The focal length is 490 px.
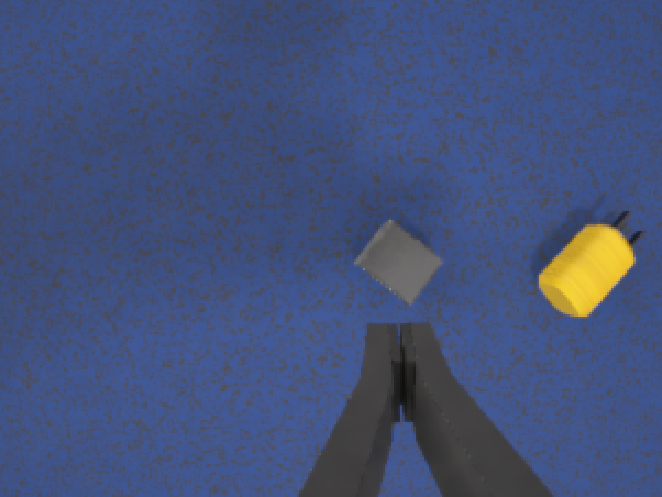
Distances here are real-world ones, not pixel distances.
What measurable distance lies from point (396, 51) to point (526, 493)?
0.210 m

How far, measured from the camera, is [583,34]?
22.7 centimetres

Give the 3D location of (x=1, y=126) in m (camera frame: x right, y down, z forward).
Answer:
(-0.182, -0.070, 0.221)

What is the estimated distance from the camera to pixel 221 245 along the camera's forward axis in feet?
0.735

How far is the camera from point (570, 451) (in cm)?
22.8

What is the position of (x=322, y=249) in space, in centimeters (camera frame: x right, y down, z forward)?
(-0.4, 0.1, 22.5)

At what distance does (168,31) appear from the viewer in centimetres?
22.3

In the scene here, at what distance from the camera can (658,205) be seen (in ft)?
0.750

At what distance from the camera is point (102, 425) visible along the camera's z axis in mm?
223

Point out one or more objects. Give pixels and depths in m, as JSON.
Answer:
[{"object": "block", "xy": [399, 262], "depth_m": 0.200}, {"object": "charger", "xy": [588, 267], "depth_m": 0.196}]

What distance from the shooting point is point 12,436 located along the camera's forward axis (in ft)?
0.729

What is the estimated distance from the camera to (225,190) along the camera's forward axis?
8.82 inches

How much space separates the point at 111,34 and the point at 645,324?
0.329 metres
